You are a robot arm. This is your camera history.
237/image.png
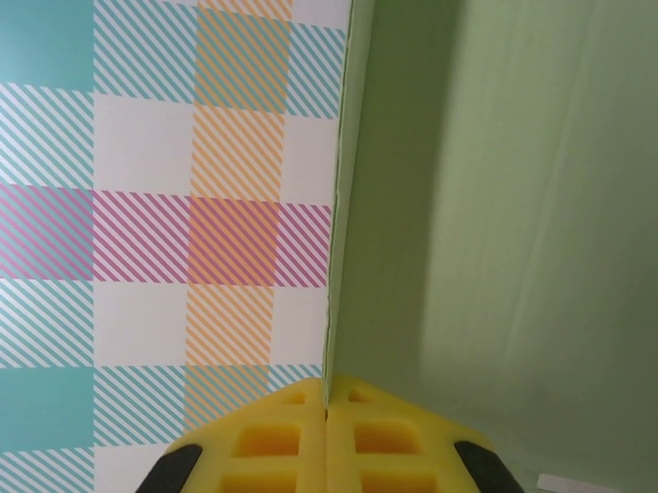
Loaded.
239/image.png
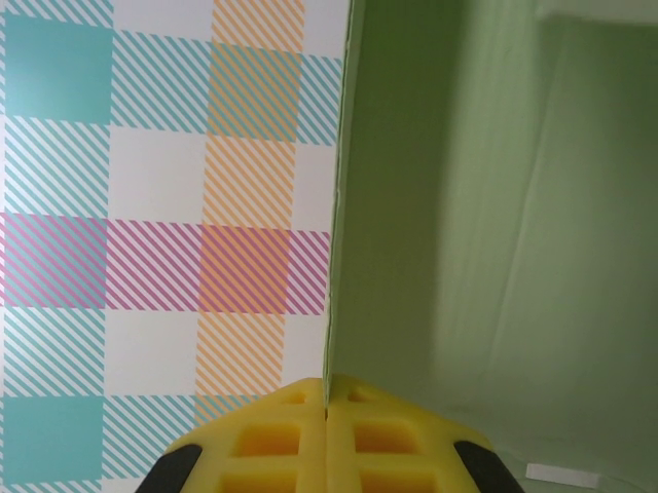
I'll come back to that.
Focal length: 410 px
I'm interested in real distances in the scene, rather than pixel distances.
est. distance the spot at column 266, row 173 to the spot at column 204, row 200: 2.7 inches
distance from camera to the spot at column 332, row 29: 15.8 inches
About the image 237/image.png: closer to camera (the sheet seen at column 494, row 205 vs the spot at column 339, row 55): the sheet seen at column 494, row 205
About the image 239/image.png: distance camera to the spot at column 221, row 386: 16.3 inches
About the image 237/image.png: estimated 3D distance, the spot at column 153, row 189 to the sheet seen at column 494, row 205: 13.7 inches
